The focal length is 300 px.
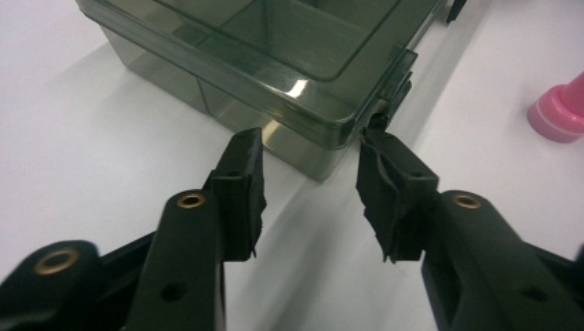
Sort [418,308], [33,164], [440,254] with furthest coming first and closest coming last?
[33,164] → [418,308] → [440,254]

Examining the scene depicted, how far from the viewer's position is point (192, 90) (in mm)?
130

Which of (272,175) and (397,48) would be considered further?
(272,175)

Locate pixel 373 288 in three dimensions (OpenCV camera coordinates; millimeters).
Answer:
(30, 45, 107)

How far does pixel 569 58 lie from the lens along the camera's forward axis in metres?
0.175

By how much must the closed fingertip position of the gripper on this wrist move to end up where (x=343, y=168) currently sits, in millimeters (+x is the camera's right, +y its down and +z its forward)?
(13, -5, 20)

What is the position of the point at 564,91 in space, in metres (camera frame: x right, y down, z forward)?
(0.127, -0.034, 0.137)

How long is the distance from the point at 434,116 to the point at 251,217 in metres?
0.119

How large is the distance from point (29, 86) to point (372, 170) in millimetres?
175

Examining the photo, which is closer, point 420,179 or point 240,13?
point 420,179

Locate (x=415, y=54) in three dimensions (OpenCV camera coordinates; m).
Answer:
(0.047, -0.041, 0.111)

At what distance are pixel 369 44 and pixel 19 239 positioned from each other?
0.151 metres

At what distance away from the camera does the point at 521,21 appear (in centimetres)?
19.3

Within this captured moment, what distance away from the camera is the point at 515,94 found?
15.9 centimetres

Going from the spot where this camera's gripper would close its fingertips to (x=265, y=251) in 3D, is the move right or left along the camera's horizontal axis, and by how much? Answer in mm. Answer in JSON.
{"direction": "left", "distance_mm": 20}

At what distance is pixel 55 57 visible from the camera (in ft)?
0.531

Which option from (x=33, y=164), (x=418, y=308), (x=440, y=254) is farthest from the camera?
(x=33, y=164)

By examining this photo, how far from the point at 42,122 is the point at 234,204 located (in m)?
0.130

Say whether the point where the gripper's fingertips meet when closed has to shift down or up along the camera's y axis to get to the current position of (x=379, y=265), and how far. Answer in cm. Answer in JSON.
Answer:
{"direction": "down", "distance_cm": 3.1}

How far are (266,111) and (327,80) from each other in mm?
23

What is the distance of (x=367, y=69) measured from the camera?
0.103m

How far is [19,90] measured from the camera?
149 mm

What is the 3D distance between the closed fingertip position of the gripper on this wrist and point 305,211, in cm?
1.6

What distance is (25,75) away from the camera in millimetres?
154

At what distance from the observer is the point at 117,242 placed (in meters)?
0.113

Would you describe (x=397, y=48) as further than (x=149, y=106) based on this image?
No

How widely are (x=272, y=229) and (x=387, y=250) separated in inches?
2.07
